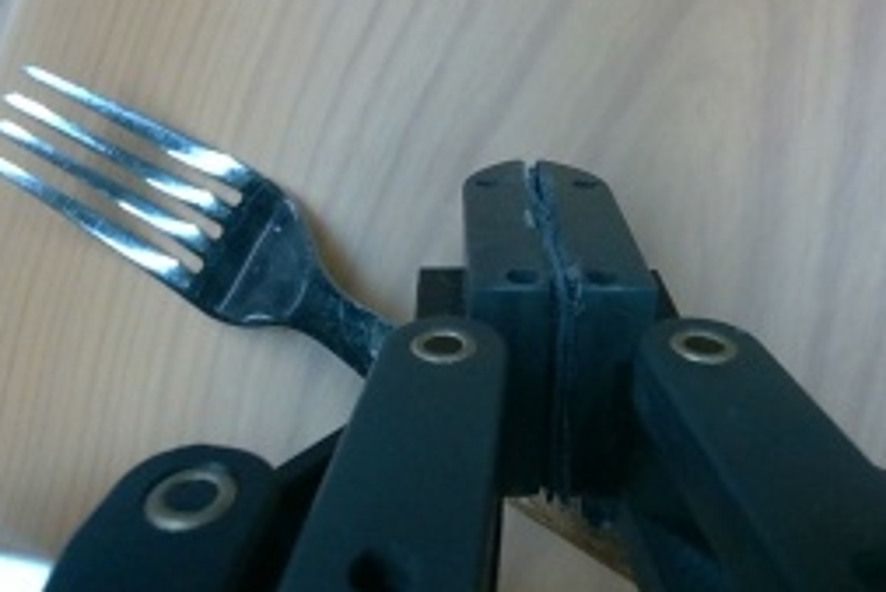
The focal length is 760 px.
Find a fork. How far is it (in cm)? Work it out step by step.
Location: (246, 267)
Endpoints: (157, 277), (237, 158)
Apparent size = sqrt((237 - 157)^2 + (277 - 158)^2) = 143 px
True size ≈ 2.5 cm
Distance = focal length * true size / apparent size = 760 * 2.5 / 143 = 13.3 cm
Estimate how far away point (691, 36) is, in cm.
11.6
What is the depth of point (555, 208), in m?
0.095
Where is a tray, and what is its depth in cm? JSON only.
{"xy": [870, 57], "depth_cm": 10.9}
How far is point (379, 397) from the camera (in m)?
0.070
